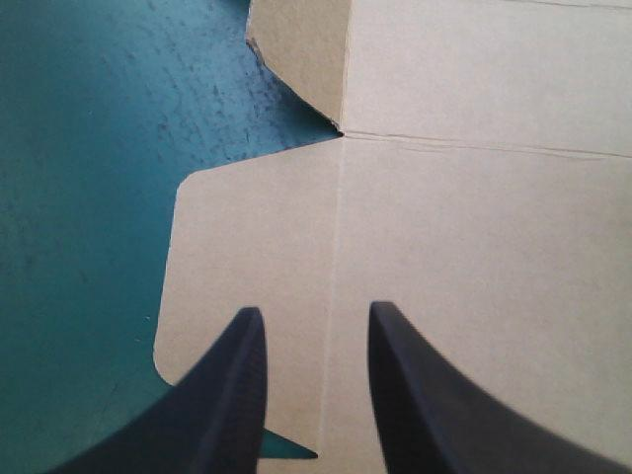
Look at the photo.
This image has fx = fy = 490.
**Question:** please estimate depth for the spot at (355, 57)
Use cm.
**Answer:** 31.1 centimetres.

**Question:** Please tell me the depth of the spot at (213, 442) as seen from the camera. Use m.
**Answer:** 0.065 metres.

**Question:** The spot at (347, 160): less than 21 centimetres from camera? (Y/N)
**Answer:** N.

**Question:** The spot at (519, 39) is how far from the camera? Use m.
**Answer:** 0.311 metres.

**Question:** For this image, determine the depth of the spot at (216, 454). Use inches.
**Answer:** 2.5 inches.

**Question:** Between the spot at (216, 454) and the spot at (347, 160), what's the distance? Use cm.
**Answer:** 24.6 centimetres.

